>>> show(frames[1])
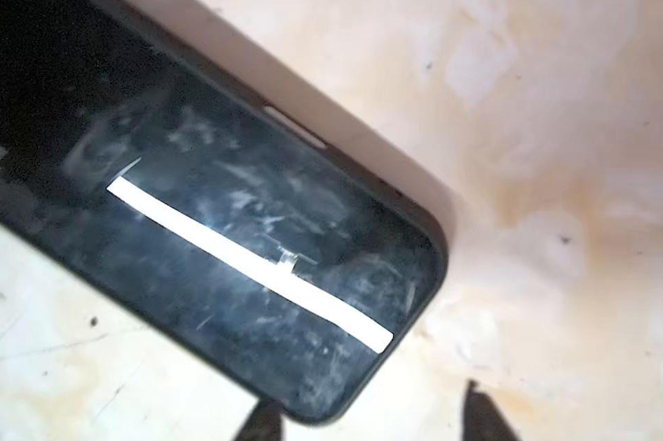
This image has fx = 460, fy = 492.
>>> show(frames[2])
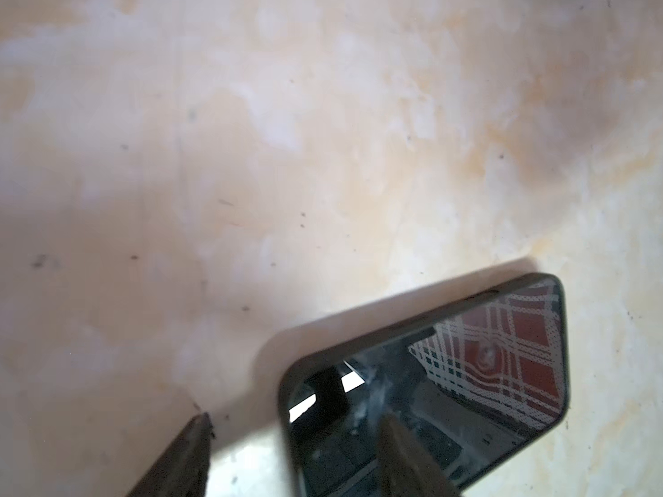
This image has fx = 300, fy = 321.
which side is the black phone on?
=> Right
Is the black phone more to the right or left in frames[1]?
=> Left
